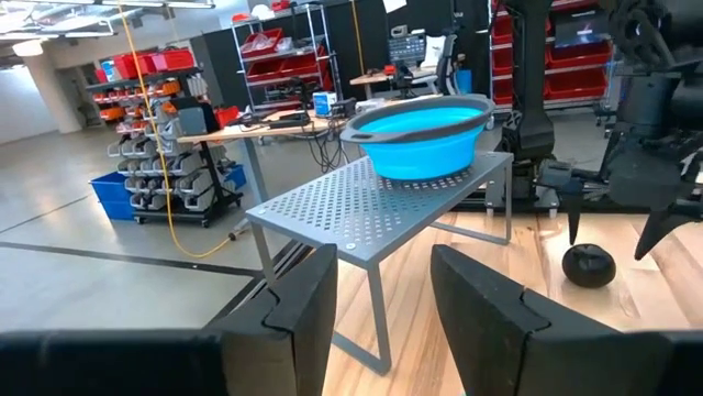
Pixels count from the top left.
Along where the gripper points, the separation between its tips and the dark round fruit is 11.8 inches.
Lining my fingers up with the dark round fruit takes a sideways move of 11.2 inches right.
